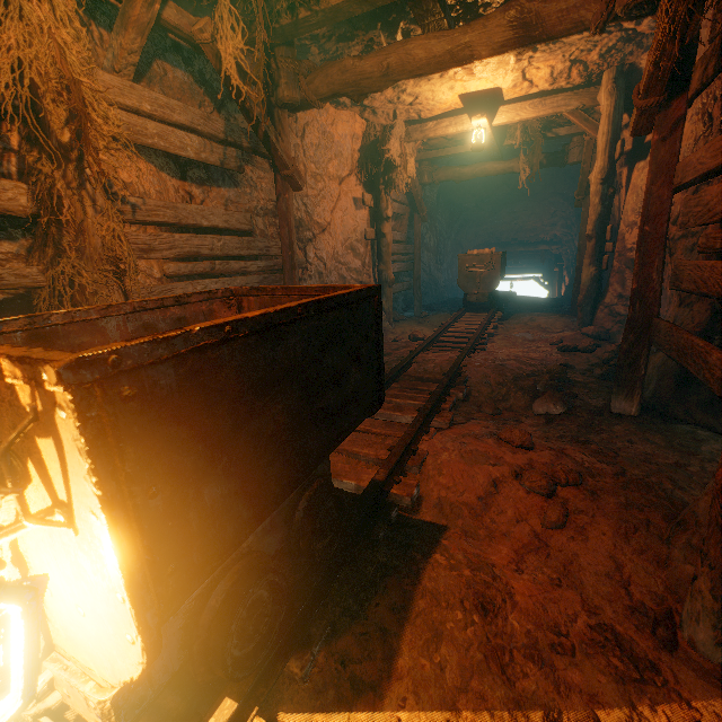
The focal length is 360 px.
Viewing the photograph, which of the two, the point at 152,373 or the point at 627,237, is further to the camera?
the point at 627,237

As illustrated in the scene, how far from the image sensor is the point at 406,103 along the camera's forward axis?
22.3 feet

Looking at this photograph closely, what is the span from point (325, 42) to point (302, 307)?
211 inches

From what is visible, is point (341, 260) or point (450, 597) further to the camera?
point (341, 260)

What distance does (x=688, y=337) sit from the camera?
262 centimetres

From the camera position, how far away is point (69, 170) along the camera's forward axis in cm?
264

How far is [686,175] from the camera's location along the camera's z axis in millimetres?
2881

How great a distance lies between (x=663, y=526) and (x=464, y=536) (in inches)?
48.1

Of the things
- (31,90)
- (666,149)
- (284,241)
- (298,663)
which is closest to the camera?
(298,663)

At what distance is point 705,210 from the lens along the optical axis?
2531 mm

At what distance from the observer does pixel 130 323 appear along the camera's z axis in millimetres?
1700

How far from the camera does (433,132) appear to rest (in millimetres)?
7465

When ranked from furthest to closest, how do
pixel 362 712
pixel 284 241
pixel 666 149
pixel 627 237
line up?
pixel 627 237 > pixel 284 241 > pixel 666 149 > pixel 362 712

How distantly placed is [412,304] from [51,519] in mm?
12284

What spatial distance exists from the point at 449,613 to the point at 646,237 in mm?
3602

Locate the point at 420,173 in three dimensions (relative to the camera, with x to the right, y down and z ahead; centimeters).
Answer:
(162, -514, 988)

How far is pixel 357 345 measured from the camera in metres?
1.73

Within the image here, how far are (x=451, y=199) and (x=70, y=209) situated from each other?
1456 centimetres

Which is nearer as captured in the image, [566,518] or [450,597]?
[450,597]

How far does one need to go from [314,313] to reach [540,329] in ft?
26.2

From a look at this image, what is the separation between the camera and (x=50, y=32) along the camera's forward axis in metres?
2.40

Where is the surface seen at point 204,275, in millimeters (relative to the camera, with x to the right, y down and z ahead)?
(-1988, -1084, 4594)

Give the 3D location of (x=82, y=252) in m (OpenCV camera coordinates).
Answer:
(-2.13, -0.83, 2.76)
